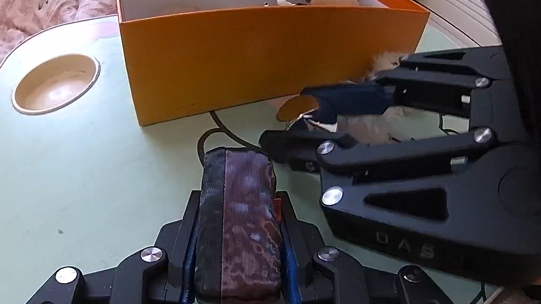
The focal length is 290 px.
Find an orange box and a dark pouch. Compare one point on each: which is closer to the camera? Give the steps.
Orange box: pixel (203, 44), depth ~ 13.4 cm
Dark pouch: pixel (237, 263), depth ~ 7.8 cm
Compare the depths: 7.8 < 13.4
Closer: dark pouch
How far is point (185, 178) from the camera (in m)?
0.137
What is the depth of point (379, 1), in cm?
22.7
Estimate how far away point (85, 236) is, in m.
0.107
